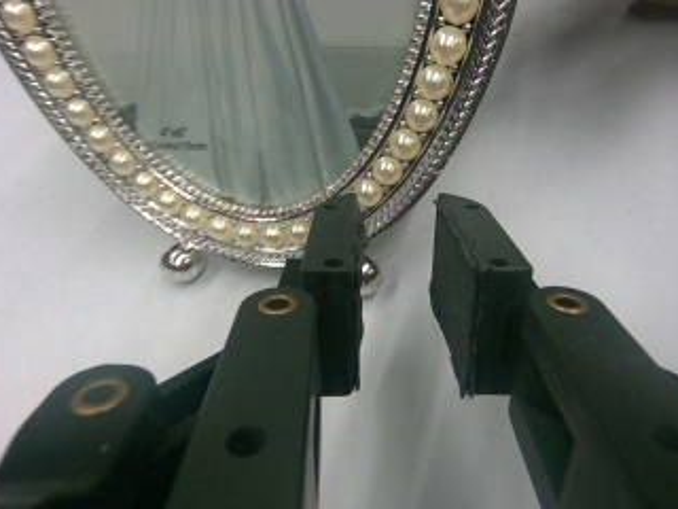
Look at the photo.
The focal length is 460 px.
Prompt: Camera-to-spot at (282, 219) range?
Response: About 122 millimetres.

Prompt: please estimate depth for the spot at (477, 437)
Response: About 109 millimetres.

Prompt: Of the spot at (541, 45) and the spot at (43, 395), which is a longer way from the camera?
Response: The spot at (541, 45).

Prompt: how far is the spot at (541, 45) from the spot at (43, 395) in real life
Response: About 224 millimetres.

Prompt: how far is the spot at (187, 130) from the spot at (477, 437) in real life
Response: About 108 millimetres.

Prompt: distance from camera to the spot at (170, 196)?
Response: About 133 millimetres.

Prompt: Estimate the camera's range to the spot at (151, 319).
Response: About 143 millimetres.

